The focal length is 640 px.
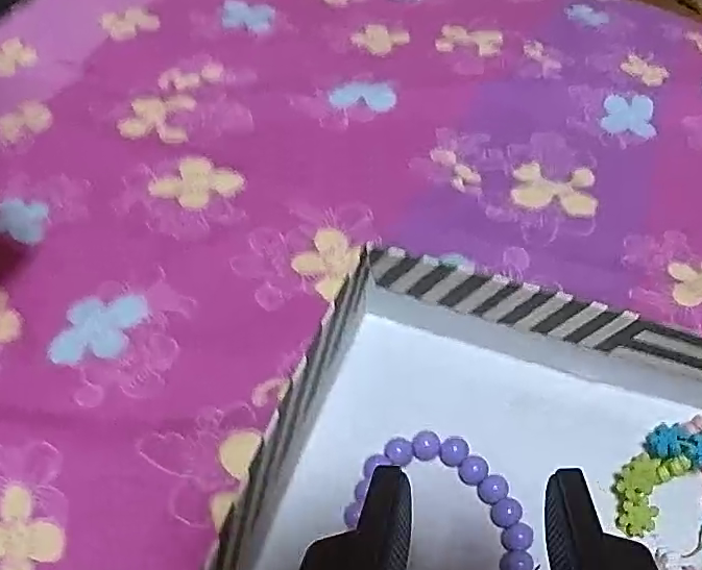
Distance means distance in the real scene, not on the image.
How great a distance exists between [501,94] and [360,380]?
0.225m

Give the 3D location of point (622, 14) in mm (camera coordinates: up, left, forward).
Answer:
(239, -221, 481)

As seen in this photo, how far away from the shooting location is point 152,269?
0.898ft

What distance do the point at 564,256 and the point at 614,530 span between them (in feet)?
0.434

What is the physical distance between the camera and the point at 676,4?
0.614 meters

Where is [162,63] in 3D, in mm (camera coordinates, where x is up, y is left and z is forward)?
(142, 125, 386)

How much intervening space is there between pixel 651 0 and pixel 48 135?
0.617m

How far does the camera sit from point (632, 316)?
206 millimetres

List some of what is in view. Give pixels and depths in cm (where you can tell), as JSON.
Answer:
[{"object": "pink flowered bedspread", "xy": [483, 116], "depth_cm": 35.5}, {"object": "purple bead bracelet", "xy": [483, 491]}, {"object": "striped-rim box", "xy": [483, 288], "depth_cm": 22.1}, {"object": "multicoloured flower bracelet", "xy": [681, 480]}]

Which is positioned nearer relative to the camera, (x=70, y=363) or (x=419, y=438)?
(x=419, y=438)

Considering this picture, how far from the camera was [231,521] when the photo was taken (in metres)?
0.161

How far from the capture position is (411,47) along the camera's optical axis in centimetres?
41.0

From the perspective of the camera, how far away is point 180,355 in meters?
0.243

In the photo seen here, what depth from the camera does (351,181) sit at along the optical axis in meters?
0.312

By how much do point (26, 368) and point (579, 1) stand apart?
0.495 meters

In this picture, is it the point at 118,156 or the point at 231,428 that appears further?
the point at 118,156

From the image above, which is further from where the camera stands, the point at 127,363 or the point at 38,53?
the point at 38,53

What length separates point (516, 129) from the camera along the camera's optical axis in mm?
346
